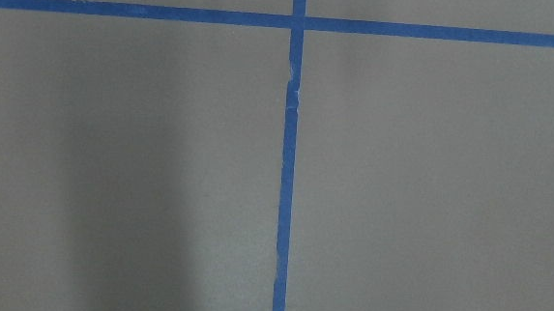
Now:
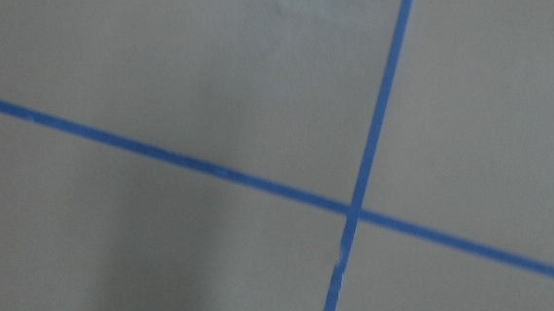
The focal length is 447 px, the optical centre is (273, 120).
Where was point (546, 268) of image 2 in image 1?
[520, 38]
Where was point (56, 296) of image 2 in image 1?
[2, 174]
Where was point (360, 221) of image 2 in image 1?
[306, 31]
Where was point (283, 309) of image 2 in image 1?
[242, 138]
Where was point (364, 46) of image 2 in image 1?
out of view
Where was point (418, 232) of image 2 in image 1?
[372, 28]
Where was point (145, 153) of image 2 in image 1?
[49, 4]
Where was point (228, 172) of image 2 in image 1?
[148, 6]
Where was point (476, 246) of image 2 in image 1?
[439, 31]
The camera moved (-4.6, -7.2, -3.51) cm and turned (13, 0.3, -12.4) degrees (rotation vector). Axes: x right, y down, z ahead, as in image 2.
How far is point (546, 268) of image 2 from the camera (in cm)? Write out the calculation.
Match in image 1: (520, 38)
Lens distortion: small
Corrected for the turn = (520, 38) rotated by (-13, -0.3, 12.4) degrees = (517, 194)
Disparity in y = 194 − 268 = -74 px
Pixels from centre = 194 − 120 = 74 px
Depth = (focal length × move down − pixels from centre × move ahead) / disparity = (447 × (-7.2) − 74 × (-3.51)) / (-74) = (-3218.4 − (-259.74)) / (-74) = -2958.66 / (-74) = 40.0 cm
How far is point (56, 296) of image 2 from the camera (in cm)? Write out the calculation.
Match in image 1: (2, 174)
Lens distortion: small
Corrected for the turn = (2, 174) rotated by (-13, -0.3, 12.4) degrees = (-29, 217)
Disparity in x = -29 − 56 = -85 px
Pixels from centre = -29 − 273 = -302 px
Depth = (focal length × move right − pixels from centre × move ahead) / disparity = (447 × (-4.6) − (-302) × (-3.51)) / (-85) = (-2056.2 − 1060.02) / (-85) = -3116.22 / (-85) = 36.7 cm
